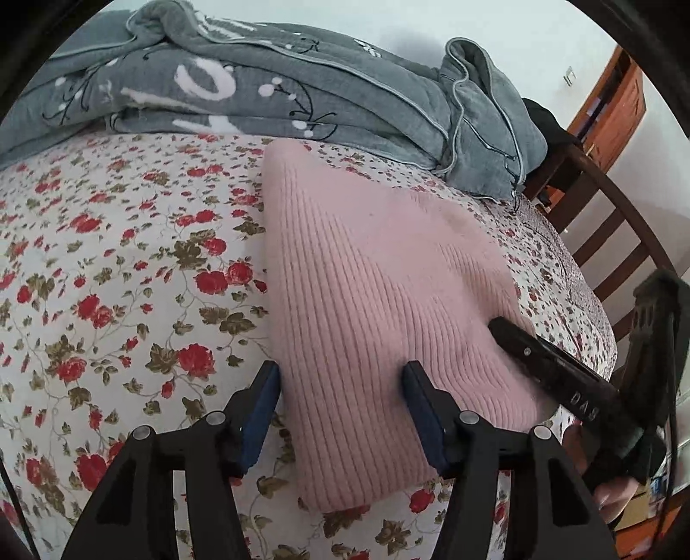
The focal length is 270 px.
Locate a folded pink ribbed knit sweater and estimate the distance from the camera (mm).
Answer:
[371, 310], 129 mm

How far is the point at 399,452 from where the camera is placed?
99mm

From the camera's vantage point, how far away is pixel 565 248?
52.1cm

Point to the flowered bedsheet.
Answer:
[108,280]

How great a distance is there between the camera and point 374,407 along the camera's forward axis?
107 mm

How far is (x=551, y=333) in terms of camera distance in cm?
27.3

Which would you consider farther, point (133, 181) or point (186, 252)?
point (133, 181)

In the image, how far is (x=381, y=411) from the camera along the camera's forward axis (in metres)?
0.107

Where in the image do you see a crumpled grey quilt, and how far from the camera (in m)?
(280,94), 0.294 m

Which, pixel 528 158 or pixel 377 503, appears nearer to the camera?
pixel 377 503

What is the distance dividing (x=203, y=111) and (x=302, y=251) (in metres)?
0.319

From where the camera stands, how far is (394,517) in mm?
108

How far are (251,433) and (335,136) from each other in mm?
427

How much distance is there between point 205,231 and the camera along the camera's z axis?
0.192m

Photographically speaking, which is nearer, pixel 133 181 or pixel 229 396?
pixel 229 396

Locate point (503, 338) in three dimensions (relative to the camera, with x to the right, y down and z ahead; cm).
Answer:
(11.4, 2.7, 16.0)

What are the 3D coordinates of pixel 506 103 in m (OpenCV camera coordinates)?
(0.366, -0.433, 0.378)

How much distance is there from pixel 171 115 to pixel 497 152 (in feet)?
1.959

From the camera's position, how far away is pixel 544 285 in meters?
0.389

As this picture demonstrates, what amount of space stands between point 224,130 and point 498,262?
1.252 feet
